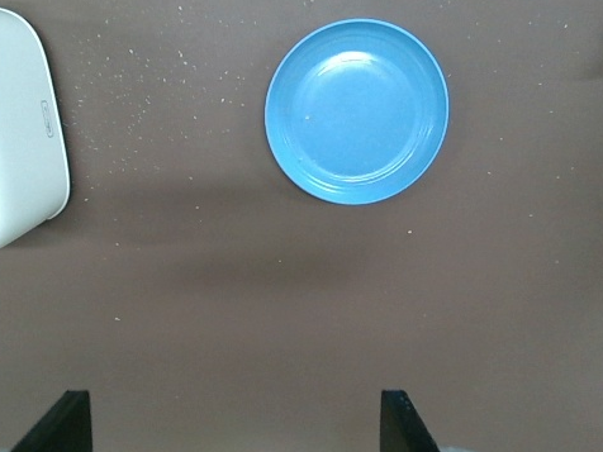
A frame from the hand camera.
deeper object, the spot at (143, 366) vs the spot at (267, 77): spot at (143, 366)
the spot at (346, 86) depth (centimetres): 53.8
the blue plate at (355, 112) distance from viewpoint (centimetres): 54.8
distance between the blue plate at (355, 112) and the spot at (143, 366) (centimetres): 42.0
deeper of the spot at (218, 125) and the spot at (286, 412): spot at (286, 412)
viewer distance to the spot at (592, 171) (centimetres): 59.5
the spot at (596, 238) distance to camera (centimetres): 62.3
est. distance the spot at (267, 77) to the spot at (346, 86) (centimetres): 8.7
